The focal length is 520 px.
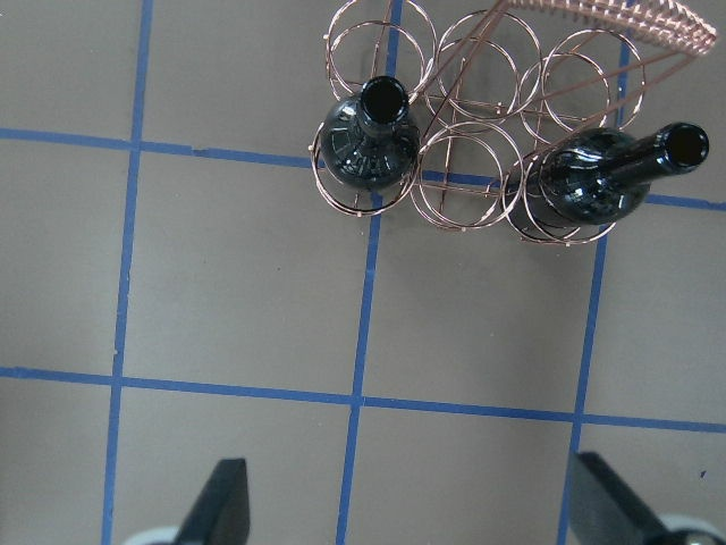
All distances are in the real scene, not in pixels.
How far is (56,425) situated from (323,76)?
1.465ft

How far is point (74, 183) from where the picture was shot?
517 millimetres

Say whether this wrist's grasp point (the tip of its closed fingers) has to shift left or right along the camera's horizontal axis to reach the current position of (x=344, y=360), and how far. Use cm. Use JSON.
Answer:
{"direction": "left", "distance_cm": 3.7}

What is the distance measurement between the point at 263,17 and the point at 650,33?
0.402 meters

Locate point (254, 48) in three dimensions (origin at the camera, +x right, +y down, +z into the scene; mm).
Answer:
(-114, -218, 517)

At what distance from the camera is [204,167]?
52.2cm

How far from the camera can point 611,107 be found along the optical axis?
487mm

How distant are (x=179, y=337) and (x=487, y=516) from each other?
37.6 centimetres

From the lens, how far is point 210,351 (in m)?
0.536

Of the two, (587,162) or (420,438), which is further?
(420,438)

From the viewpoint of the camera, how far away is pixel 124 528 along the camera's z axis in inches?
21.44

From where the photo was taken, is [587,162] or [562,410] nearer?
[587,162]

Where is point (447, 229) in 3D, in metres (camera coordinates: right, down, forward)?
(0.079, -0.039, 0.530)

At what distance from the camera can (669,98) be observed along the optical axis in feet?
1.775

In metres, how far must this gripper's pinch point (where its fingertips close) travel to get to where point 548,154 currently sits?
0.322

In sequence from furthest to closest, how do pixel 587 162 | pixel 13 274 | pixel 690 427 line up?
pixel 690 427 → pixel 13 274 → pixel 587 162

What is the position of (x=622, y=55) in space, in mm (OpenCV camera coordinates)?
(259, -219, 536)

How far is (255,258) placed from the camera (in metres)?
0.531

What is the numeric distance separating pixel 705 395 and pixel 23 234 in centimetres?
73.0

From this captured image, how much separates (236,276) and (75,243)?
6.38 inches

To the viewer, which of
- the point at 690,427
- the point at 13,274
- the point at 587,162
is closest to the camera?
the point at 587,162

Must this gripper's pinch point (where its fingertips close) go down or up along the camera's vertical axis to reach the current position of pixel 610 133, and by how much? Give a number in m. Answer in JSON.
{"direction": "up", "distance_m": 0.157}

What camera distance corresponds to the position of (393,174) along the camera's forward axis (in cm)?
36.5

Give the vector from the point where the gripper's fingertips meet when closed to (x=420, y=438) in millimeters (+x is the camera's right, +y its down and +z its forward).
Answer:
(43, 119, 393)

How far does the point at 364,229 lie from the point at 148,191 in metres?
0.219

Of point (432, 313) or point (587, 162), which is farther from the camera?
point (432, 313)

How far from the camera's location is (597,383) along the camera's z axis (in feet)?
1.831
